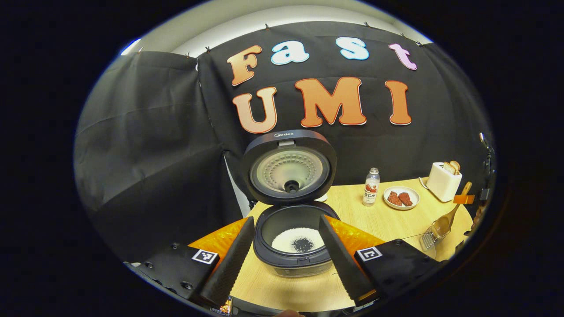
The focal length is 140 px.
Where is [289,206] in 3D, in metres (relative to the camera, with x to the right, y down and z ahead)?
(0.022, 0.160, 0.411)

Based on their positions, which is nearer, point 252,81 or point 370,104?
point 370,104

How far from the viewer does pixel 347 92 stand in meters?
0.587

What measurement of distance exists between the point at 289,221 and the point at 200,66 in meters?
1.429

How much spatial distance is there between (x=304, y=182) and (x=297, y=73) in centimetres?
68.3

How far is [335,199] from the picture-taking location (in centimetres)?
62.8

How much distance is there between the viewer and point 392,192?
1.718 ft

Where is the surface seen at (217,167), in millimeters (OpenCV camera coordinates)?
(-489, 66, 984)

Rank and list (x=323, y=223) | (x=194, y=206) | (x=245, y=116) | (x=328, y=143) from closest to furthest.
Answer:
(x=323, y=223)
(x=328, y=143)
(x=194, y=206)
(x=245, y=116)

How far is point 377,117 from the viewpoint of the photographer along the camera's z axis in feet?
1.842

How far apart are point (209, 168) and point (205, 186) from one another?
0.139m

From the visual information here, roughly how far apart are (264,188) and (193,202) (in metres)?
0.640

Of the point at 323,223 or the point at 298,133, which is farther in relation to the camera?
the point at 298,133

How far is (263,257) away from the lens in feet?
0.786

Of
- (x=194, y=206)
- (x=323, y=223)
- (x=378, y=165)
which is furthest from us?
(x=194, y=206)

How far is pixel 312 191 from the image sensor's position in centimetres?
38.8

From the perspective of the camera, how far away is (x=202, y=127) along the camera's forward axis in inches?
34.12

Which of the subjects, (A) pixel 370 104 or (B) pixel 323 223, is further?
(A) pixel 370 104

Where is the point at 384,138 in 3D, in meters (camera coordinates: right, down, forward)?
(0.526, -0.127, 0.575)

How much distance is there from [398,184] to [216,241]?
88.6 cm

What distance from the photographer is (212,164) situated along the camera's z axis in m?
0.929

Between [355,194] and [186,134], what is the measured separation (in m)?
1.059

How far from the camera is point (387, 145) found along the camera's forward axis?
57.7cm
